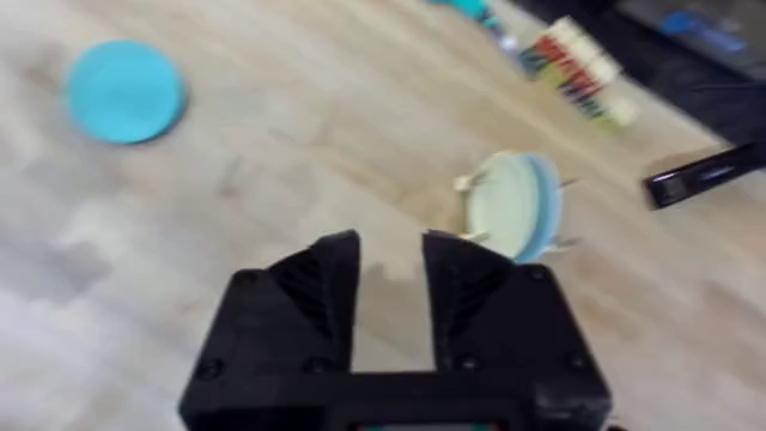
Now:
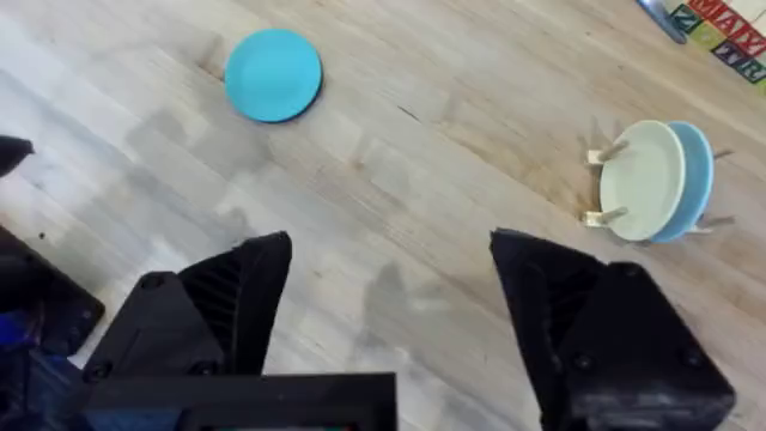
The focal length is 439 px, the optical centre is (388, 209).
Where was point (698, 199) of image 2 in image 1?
[551, 223]
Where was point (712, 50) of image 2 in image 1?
[557, 89]
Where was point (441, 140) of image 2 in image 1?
[315, 165]
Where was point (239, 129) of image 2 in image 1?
[84, 151]
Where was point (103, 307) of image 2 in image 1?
out of view
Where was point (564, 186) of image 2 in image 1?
[436, 210]
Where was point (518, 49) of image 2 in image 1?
[391, 78]
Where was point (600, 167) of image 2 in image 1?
[467, 192]
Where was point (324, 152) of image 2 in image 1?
[188, 177]
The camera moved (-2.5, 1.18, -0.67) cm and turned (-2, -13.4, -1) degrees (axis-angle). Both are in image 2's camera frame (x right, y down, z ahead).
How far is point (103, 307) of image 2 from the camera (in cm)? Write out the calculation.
In image 1: out of view, so can't triangulate
Depth by eye ≈ 49.9 cm
